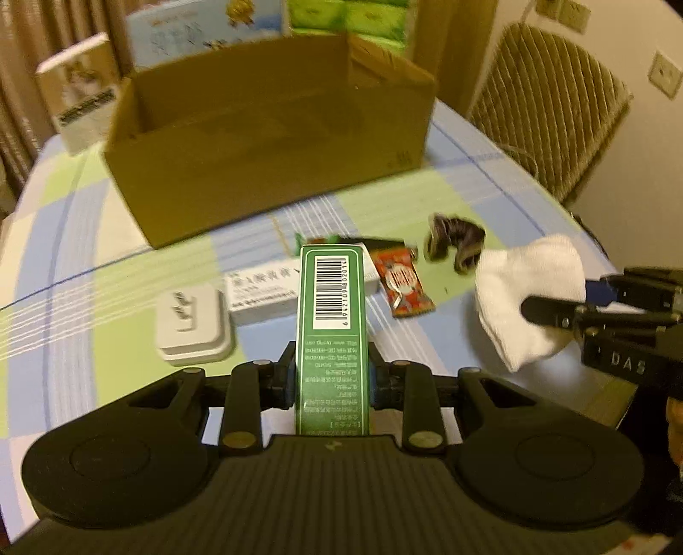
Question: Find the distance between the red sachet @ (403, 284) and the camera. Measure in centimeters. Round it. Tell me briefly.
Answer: From where the picture was taken, the red sachet @ (403, 284) is about 27 cm away.

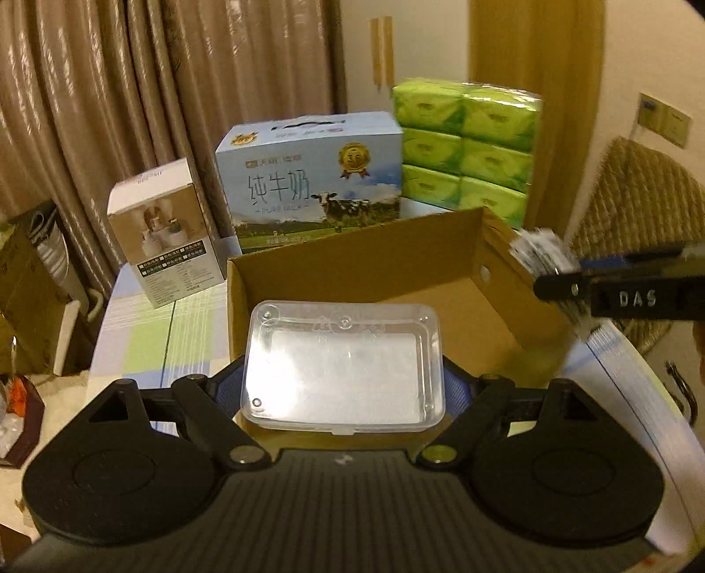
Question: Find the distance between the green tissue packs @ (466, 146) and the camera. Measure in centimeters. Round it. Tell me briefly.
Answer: From where the picture was taken, the green tissue packs @ (466, 146) is about 52 cm away.

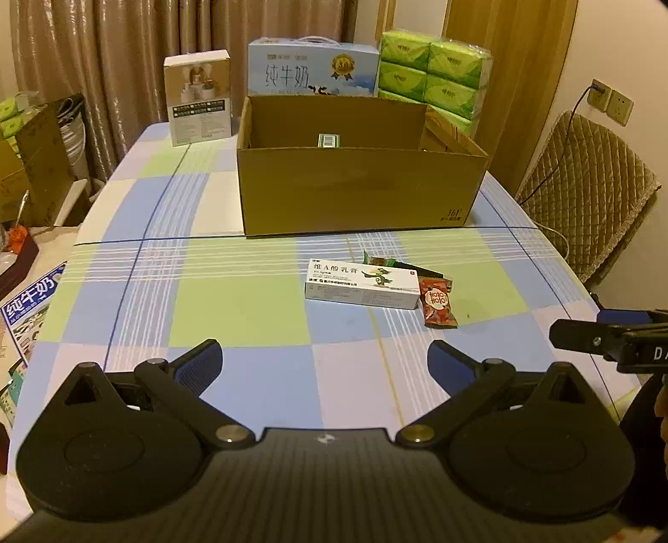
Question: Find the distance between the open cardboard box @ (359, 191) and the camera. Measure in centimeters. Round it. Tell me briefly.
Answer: From where the picture was taken, the open cardboard box @ (359, 191) is about 38 cm away.

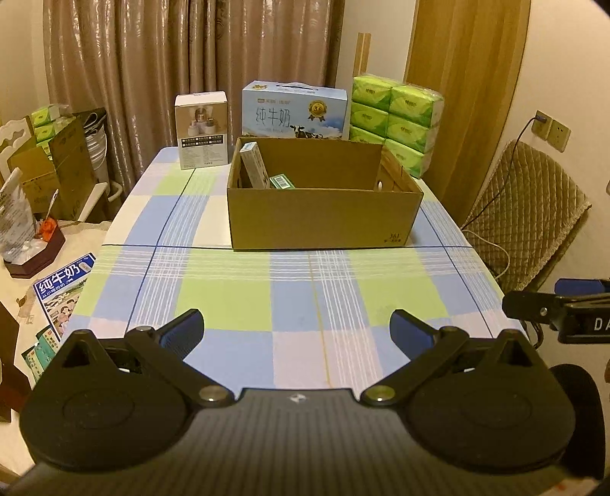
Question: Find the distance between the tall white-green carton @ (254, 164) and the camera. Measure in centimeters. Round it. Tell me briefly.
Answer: From where the picture was taken, the tall white-green carton @ (254, 164) is about 55 cm away.

